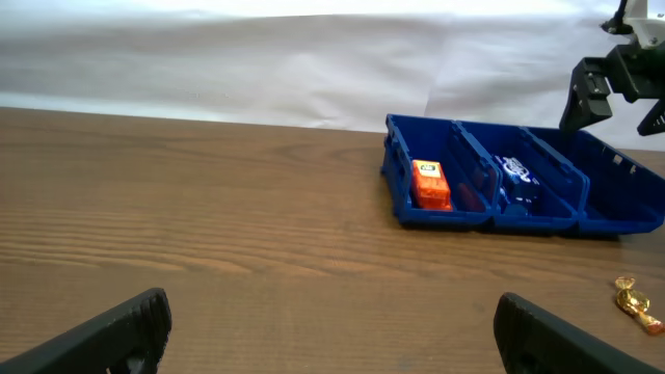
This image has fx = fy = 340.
gripper to the gold candy at column 634, row 302: go left or go right?
A) right B) left
A

Please tell me the depth of the gold candy at column 634, row 302 as seen from the camera.
A) 31.2 centimetres B) 12.0 centimetres C) 19.4 centimetres D) 50.4 centimetres
A

I need the distance from the fingertips to the orange box at column 430, row 186.
A) 32.4 centimetres B) 17.3 centimetres
A

